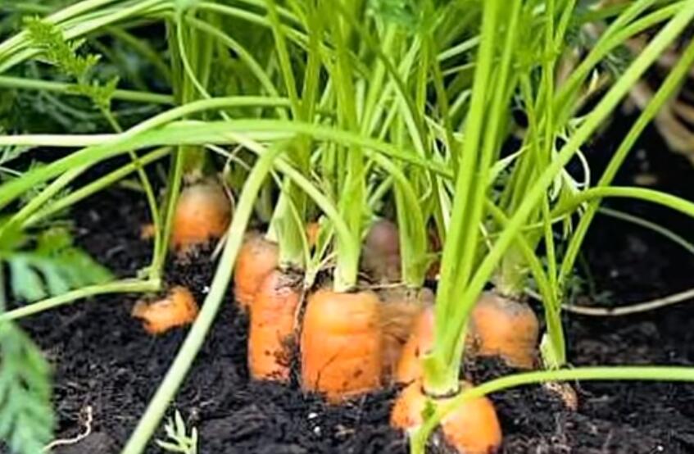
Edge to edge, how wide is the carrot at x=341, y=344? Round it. around 3 cm
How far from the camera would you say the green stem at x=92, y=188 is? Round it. around 111 cm
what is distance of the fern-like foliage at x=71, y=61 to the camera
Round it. around 102 cm
